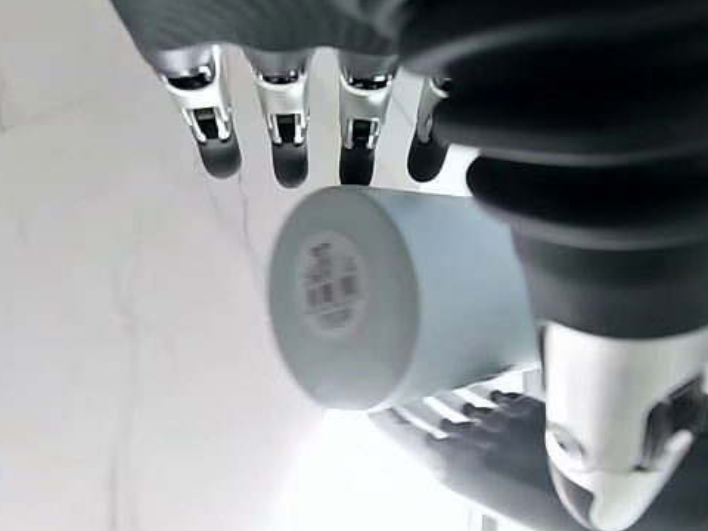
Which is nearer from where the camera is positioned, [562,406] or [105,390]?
[562,406]

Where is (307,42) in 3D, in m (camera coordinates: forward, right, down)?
(0.106, -0.010, -0.047)

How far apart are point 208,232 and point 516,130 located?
0.86 metres

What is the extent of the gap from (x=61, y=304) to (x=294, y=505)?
49.5 cm

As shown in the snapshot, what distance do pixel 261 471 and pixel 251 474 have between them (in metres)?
0.02

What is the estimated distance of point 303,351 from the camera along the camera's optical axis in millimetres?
167

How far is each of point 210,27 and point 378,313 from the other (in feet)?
0.28

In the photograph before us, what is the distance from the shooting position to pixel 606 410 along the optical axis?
4.46 inches

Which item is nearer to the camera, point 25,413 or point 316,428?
point 25,413

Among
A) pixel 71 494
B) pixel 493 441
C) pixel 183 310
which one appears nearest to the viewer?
pixel 493 441

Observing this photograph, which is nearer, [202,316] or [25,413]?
[25,413]

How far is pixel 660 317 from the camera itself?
0.298ft

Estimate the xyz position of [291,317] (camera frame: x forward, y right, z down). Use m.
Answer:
(0.170, -0.023, 0.020)

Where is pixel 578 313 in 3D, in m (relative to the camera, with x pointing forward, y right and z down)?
(0.097, 0.048, 0.010)

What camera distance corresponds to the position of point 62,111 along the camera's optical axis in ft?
2.51

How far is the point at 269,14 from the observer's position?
97 mm

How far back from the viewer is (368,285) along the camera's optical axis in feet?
0.48

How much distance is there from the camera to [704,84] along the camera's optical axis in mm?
50

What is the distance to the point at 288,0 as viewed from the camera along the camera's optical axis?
9.3cm

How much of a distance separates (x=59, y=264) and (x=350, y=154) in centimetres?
63.9

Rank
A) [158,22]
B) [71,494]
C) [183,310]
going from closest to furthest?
[158,22] < [71,494] < [183,310]

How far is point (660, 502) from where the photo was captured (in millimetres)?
169

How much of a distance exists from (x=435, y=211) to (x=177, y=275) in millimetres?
730
